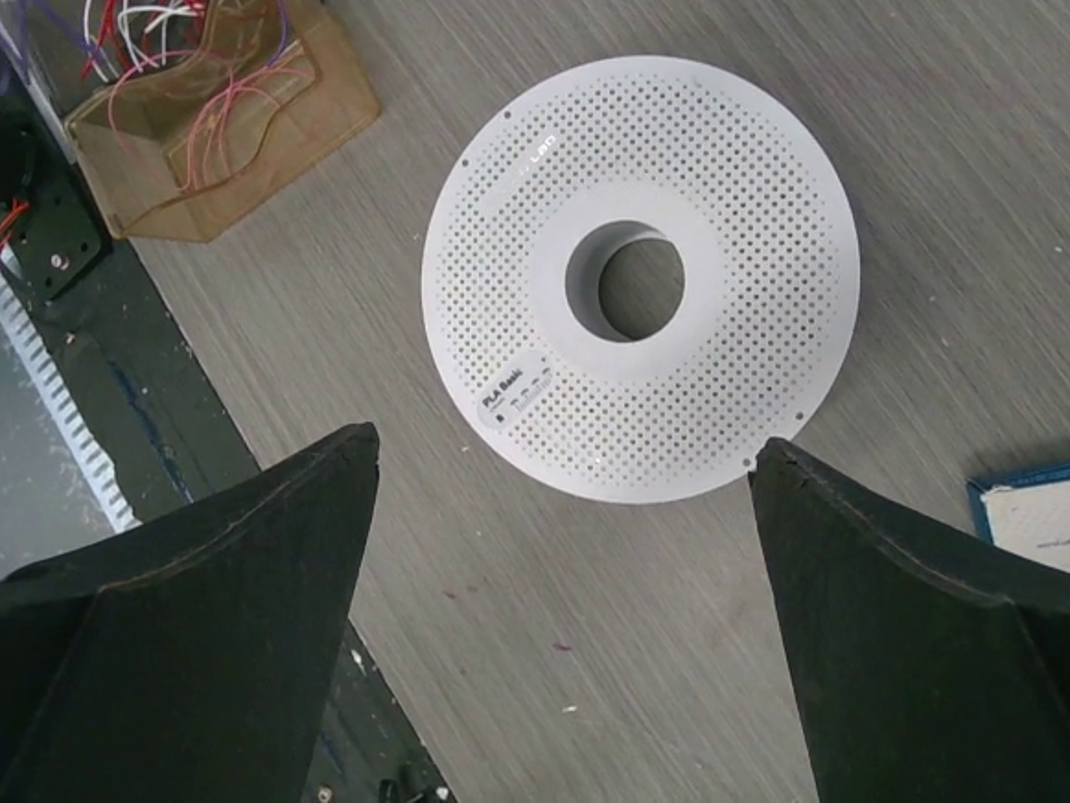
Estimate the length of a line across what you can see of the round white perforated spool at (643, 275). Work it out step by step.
True size ≈ 19.7 cm
Edges: (465, 413), (816, 142)
Apparent size = √((816 - 465)² + (413 - 142)²) = 443 px
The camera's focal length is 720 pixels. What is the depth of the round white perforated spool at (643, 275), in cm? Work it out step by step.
Depth = focal length × true size / apparent size = 720 × 19.7 / 443 = 32.0 cm
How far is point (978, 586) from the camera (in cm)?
7.2
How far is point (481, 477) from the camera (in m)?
0.417
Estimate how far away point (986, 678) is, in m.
0.066
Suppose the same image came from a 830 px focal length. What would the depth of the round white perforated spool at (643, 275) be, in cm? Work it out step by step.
Depth = focal length × true size / apparent size = 830 × 19.7 / 443 = 36.9 cm
